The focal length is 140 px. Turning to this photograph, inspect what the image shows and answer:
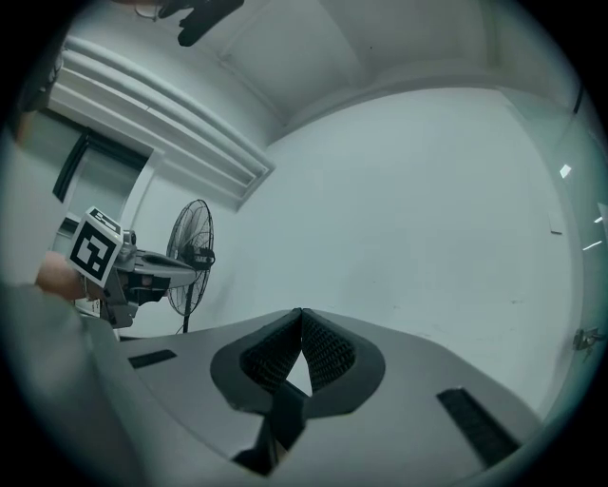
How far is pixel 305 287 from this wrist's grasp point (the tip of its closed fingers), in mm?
640

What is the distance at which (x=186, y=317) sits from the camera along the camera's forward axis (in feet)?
2.717

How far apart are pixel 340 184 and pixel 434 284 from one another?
674 millimetres

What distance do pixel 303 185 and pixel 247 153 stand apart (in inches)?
26.94

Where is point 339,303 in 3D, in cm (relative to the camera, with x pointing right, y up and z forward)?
(16.0, -27.0, 59.2)

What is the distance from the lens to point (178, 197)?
108.6 cm

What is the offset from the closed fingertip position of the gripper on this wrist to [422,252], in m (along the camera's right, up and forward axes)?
(0.462, 0.014, 0.349)

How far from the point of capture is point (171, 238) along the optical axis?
770 millimetres

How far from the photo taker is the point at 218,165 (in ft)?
4.362

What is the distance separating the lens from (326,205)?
799 mm

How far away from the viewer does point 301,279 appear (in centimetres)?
74.9

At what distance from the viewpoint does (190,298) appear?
0.845m

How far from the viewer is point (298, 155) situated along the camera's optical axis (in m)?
1.133

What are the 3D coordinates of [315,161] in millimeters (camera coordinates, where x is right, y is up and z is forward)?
(94, 598, 975)

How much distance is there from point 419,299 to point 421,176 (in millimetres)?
533

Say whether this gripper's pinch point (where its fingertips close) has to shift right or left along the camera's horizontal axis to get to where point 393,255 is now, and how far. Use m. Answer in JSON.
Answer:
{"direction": "right", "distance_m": 0.371}

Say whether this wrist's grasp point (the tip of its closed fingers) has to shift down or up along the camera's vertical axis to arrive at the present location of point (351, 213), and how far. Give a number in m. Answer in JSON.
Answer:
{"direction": "up", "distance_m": 0.197}

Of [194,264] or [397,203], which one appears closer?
[397,203]

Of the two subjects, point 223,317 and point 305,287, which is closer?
point 305,287

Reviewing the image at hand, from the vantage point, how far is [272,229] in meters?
1.026

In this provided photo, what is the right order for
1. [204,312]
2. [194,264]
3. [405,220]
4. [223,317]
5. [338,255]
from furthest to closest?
[204,312], [223,317], [194,264], [338,255], [405,220]

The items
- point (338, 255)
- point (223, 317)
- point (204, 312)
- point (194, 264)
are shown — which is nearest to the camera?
point (338, 255)

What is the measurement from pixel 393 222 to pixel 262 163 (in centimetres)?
125.2

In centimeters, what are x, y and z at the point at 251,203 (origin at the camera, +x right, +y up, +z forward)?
(-52.1, 39.4, 136.8)

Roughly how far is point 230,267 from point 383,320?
125.5cm

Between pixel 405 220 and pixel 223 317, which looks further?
pixel 223 317

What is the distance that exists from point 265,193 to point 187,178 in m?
0.836
